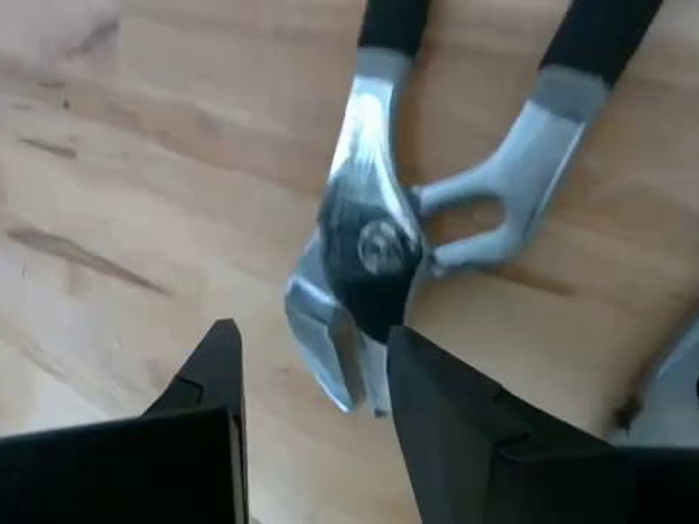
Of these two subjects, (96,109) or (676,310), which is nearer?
(676,310)

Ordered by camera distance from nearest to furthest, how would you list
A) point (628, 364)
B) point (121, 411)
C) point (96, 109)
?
point (628, 364)
point (96, 109)
point (121, 411)

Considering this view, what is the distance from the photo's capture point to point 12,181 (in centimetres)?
19.1

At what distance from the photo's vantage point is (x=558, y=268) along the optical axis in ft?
0.355

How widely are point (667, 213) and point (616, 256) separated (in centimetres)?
1.2

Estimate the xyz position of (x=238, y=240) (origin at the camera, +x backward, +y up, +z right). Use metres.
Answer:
(-0.145, 0.007, -0.035)

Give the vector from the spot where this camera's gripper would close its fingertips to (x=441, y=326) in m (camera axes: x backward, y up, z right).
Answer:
(-0.013, 0.004, 0.022)

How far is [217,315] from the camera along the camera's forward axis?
15.5 cm

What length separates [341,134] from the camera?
0.370 feet

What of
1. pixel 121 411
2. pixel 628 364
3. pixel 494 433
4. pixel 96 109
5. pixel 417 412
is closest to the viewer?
pixel 494 433

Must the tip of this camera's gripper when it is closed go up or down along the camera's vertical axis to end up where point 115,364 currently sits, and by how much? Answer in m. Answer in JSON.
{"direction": "down", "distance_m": 0.022}

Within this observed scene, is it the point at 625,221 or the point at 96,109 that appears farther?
the point at 96,109

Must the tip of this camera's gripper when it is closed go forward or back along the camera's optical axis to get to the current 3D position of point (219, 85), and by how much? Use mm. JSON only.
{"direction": "forward", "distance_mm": 27}

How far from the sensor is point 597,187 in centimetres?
10.2

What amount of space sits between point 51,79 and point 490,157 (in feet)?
0.529

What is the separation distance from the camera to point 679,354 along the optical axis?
0.095m

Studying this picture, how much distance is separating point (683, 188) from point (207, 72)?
0.401 ft

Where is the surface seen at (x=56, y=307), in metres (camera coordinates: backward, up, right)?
(-0.196, -0.020, -0.128)

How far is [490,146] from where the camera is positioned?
0.109 meters

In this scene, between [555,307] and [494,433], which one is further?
[555,307]

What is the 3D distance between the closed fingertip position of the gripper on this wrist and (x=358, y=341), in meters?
0.012

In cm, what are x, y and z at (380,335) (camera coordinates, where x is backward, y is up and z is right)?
(-11.8, -1.8, 0.7)

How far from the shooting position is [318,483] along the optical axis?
15.1 centimetres

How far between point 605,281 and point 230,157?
10.3 centimetres

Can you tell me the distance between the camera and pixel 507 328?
4.55 inches

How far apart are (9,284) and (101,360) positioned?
67 mm

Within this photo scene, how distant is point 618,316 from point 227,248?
106 mm
